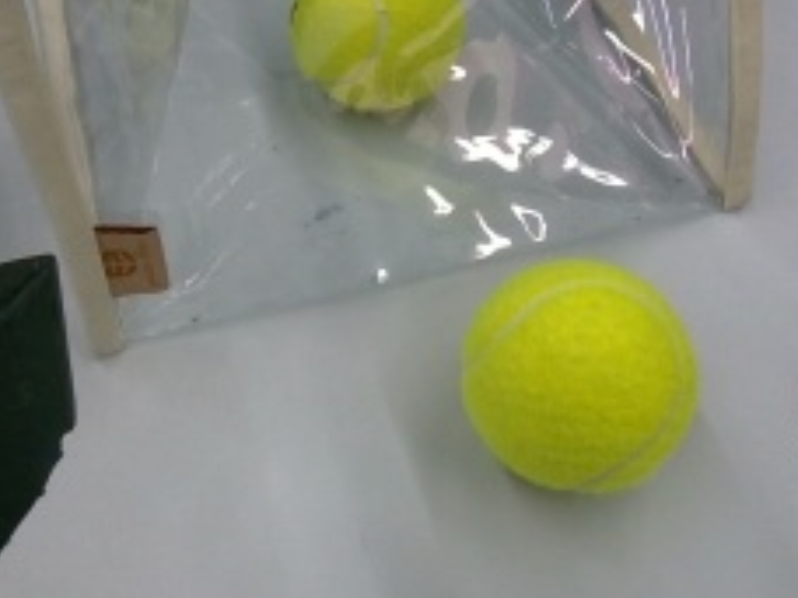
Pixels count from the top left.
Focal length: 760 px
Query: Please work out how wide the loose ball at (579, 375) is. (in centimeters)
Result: ~6.4 cm
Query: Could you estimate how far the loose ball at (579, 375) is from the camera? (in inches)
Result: ~7.6 in
